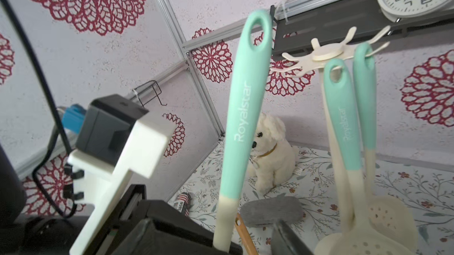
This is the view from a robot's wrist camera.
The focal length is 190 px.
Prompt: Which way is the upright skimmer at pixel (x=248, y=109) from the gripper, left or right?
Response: right

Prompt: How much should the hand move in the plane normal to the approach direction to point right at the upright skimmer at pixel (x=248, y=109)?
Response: right: 1.8 centimeters, up: 4.9 centimeters

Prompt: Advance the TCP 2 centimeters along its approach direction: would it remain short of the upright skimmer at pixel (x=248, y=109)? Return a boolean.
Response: true

